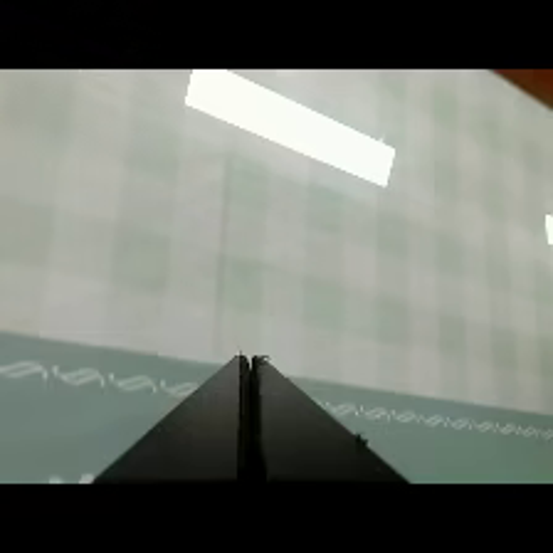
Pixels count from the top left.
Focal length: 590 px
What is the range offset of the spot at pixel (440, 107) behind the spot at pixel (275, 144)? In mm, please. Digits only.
142
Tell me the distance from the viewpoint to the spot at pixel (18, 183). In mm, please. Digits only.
357
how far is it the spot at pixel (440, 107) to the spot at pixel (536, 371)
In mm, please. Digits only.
291
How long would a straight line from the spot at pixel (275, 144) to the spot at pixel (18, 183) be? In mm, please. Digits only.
206
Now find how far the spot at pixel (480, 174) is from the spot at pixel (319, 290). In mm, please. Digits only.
275
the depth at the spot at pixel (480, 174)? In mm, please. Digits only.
631
